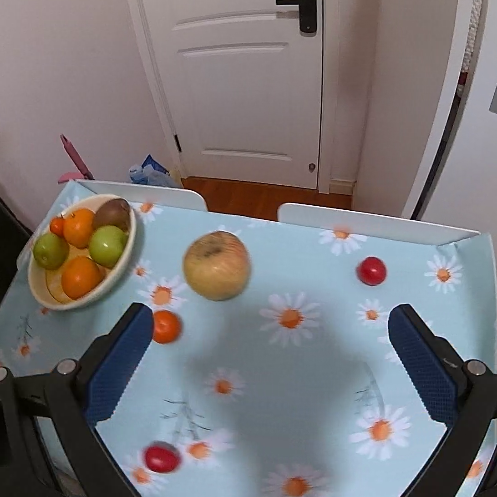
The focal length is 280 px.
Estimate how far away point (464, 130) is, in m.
0.261
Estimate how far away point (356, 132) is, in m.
1.122
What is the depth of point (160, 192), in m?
0.378
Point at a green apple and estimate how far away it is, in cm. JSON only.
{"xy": [107, 243], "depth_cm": 29.8}
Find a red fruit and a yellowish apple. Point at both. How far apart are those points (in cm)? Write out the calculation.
Red fruit: at (370, 271), depth ≈ 28.5 cm
Yellowish apple: at (216, 263), depth ≈ 25.9 cm
Difference in the image plane ≈ 15.9 cm
Depth difference = 28.5 - 25.9 = 2.6 cm
Straight-line distance = √(difference in the image plane² + depth difference²) = √(15.9² + 2.6²) = 16.1 cm
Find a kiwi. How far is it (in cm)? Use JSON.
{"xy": [114, 212], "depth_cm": 32.2}
